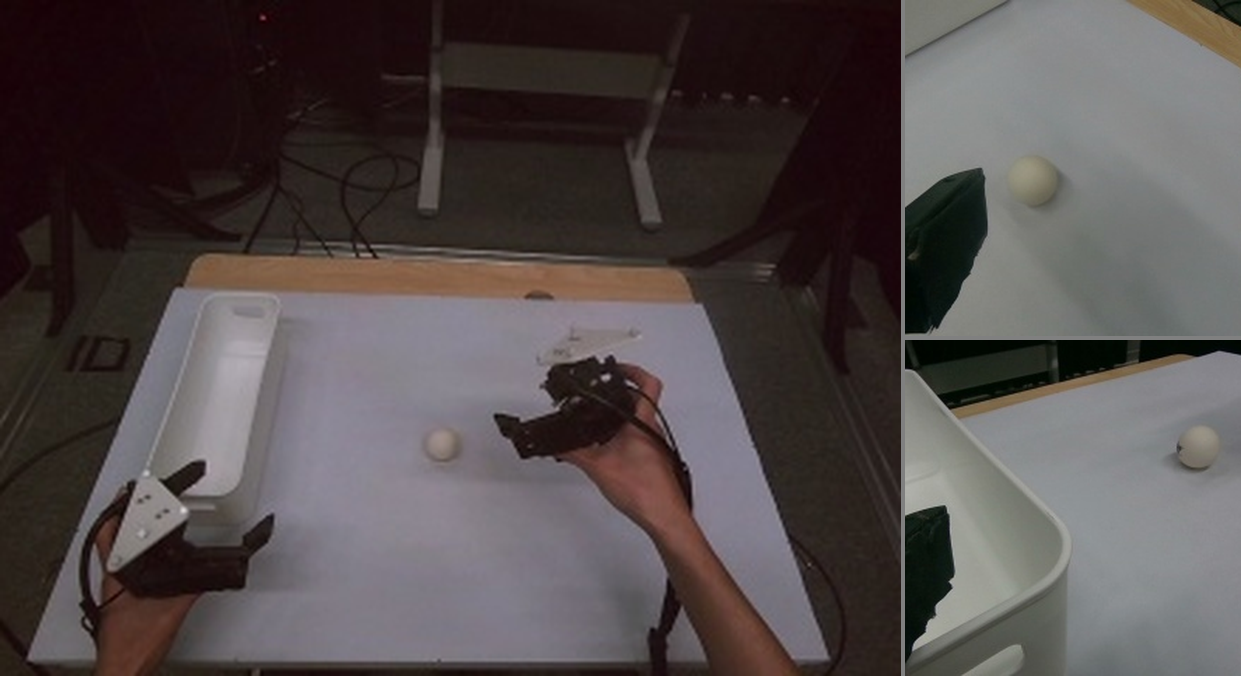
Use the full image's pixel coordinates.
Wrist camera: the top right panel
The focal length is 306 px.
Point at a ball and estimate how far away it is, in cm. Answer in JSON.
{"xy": [1031, 181], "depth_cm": 22.7}
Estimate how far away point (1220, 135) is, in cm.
29.9
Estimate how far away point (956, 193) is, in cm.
7.5
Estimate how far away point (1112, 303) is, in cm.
22.2
